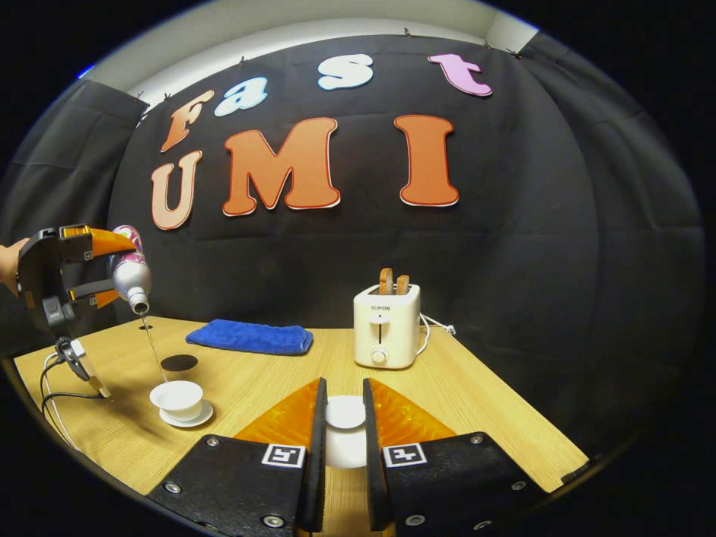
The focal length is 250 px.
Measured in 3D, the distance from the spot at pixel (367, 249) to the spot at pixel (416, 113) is 21.3 in.
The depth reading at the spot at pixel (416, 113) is 24.6 in.
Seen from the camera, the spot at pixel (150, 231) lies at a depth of 31.4 in.
